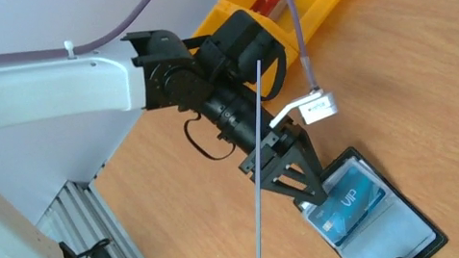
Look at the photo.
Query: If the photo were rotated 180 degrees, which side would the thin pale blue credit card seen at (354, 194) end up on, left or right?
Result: Left
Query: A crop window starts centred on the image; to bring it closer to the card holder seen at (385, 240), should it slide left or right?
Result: Right
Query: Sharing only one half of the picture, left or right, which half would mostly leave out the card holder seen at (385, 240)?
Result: Left
